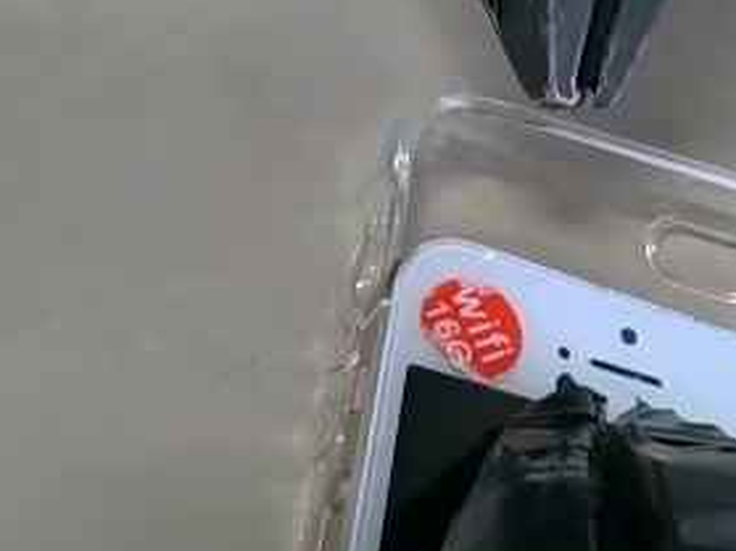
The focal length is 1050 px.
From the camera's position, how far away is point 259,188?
0.377 feet

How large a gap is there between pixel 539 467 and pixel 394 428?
1.7 centimetres

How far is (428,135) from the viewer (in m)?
0.119

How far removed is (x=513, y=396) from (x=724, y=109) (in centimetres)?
5.2

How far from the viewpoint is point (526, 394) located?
10.1 cm

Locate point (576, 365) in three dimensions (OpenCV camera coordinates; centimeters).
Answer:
(2.1, 0.9, 10.4)

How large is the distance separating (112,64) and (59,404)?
0.038 m

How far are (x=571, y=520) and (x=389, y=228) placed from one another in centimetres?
5.0

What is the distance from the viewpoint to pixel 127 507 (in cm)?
10.0

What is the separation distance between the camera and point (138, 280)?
10.9 cm

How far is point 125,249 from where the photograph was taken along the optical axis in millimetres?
110

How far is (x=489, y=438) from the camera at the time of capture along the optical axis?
98 millimetres

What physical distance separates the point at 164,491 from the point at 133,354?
1.4 centimetres

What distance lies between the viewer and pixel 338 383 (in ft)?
0.354

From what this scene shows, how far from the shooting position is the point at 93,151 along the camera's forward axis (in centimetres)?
11.4

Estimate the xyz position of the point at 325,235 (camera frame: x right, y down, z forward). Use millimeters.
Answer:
(-4, -4, 114)

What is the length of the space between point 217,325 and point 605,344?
0.131 feet

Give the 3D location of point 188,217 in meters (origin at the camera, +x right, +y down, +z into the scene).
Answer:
(-0.018, -0.006, 0.113)
